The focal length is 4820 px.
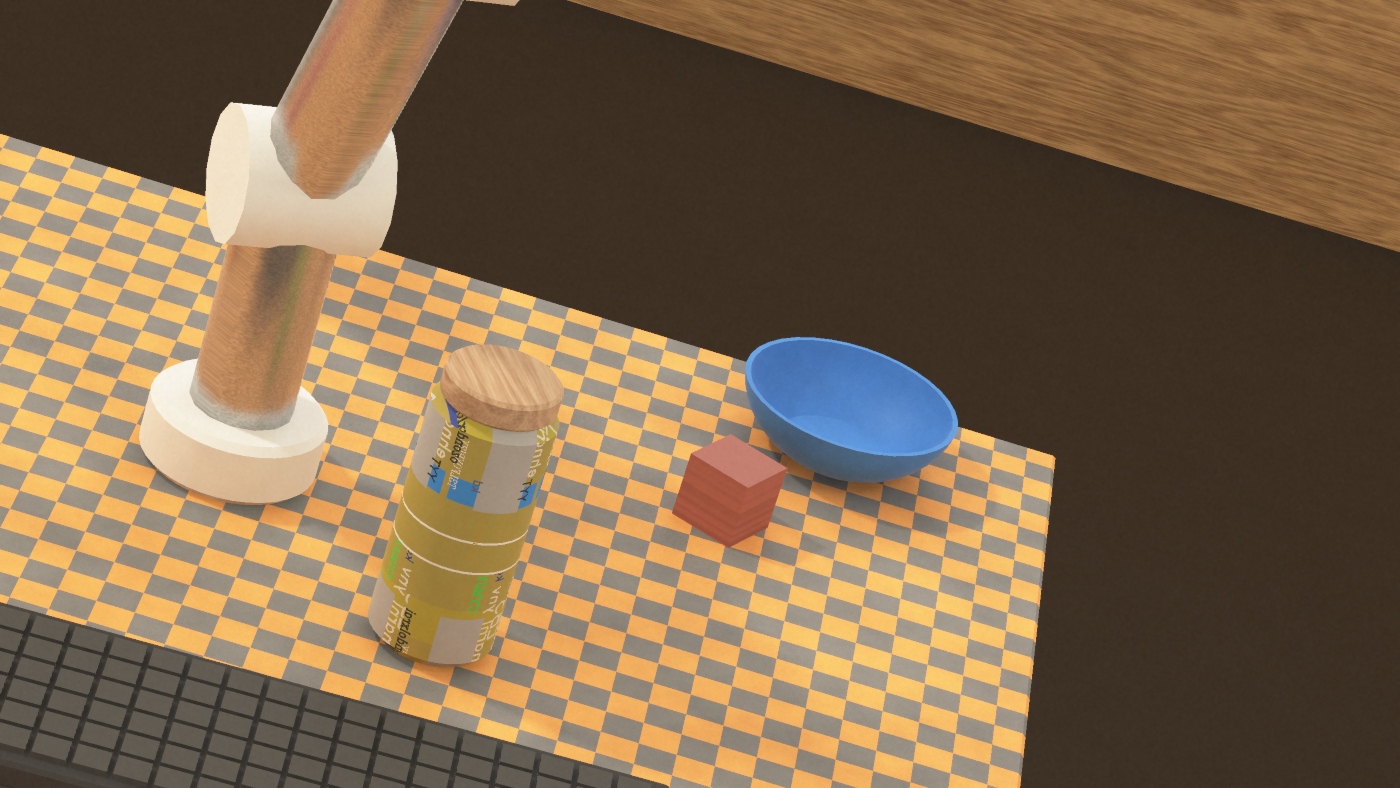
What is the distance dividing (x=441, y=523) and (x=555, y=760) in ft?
0.421

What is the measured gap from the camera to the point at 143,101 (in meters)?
4.815

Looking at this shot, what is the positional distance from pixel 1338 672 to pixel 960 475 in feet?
6.139

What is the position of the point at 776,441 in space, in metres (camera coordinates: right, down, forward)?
(0.041, 0.026, 2.616)

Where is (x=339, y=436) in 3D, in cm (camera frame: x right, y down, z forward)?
(-18.9, 2.2, 252.7)

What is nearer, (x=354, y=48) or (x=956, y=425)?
(x=354, y=48)

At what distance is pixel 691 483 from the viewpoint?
2.541m

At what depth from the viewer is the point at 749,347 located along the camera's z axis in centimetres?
471.9

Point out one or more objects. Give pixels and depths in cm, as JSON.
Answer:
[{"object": "block", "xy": [729, 490], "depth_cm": 252.8}, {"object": "jar", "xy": [466, 505], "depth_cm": 230.9}]

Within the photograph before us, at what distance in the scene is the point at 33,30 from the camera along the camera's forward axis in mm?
4884

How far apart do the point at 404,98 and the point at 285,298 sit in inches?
5.59

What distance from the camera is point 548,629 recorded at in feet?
7.937

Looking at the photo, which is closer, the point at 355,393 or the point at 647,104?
the point at 355,393

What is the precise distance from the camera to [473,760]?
2267 mm

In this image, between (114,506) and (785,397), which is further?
(785,397)

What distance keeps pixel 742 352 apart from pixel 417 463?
239.2 centimetres

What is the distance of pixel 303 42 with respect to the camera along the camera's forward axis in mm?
5033

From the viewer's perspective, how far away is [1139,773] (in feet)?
13.874
